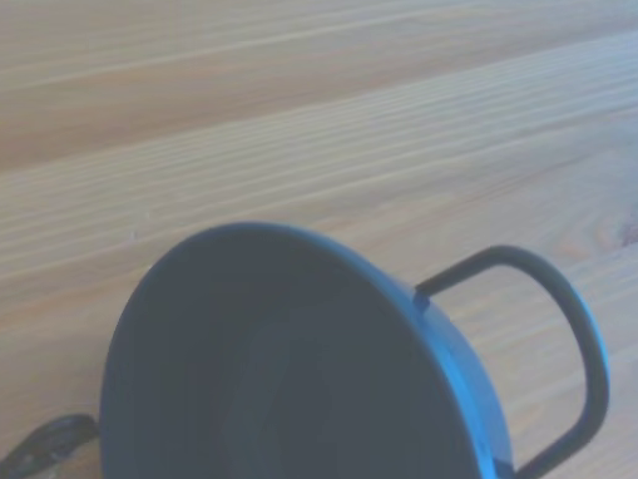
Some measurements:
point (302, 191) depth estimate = 0.323 metres
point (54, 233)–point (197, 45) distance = 0.110 metres
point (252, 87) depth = 0.339 metres
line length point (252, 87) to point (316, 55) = 0.037 metres
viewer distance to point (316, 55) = 0.357 metres
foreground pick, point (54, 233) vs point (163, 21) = point (54, 233)
